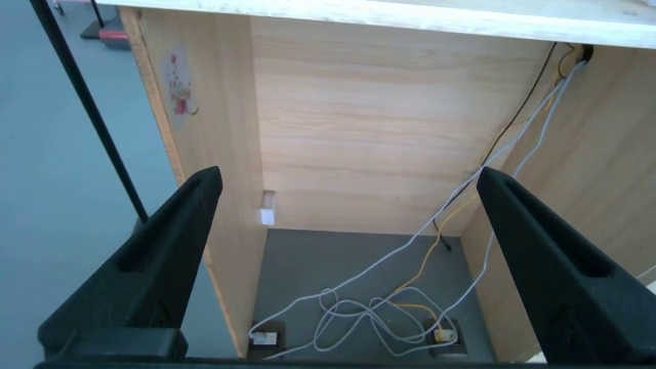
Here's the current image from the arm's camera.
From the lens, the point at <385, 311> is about 109.5 cm away.
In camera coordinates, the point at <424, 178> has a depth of 108.4 cm.
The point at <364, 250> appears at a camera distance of 122.1 cm.
